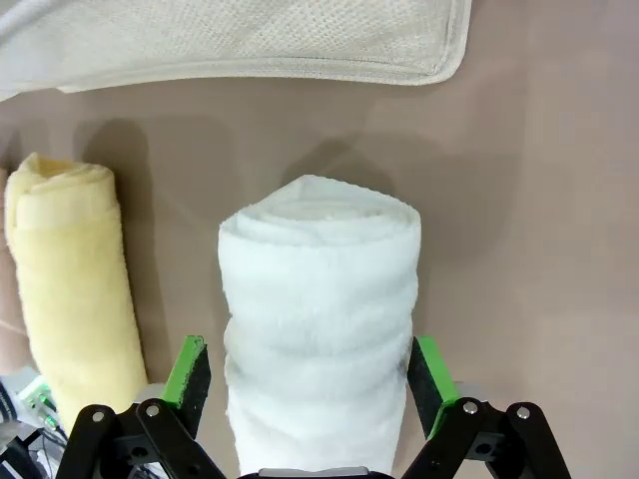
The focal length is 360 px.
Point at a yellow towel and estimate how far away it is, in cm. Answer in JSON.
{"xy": [74, 279], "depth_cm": 17.2}
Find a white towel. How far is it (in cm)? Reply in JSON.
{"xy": [319, 310], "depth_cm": 11.8}
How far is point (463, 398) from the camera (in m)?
0.104
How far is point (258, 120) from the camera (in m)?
0.176
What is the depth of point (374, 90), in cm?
15.6
